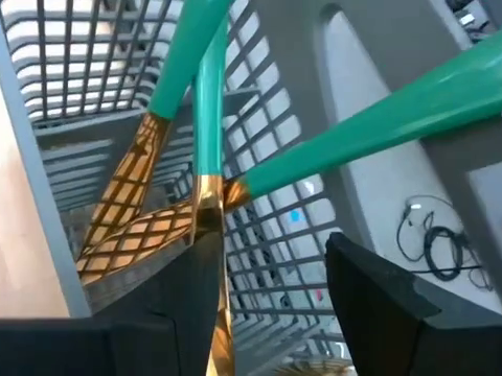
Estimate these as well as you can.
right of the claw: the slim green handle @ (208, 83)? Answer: No
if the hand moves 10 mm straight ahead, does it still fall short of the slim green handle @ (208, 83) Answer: Yes
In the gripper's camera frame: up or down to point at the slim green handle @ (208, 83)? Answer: Camera frame says up.
